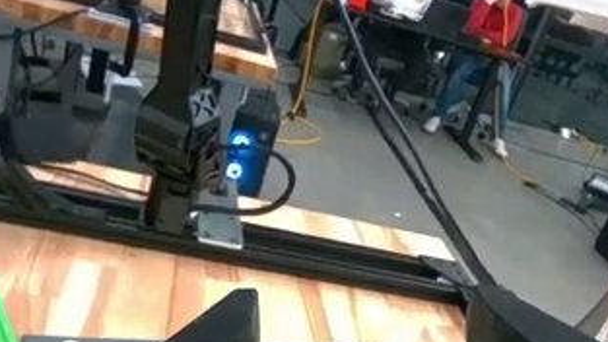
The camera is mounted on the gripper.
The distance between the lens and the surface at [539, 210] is 3.94 metres.
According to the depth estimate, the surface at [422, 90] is 4.77 metres from the camera.
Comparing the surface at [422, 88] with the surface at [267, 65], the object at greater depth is the surface at [422, 88].
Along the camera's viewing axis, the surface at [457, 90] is 4.74 metres out.
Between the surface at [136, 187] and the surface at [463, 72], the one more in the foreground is the surface at [136, 187].
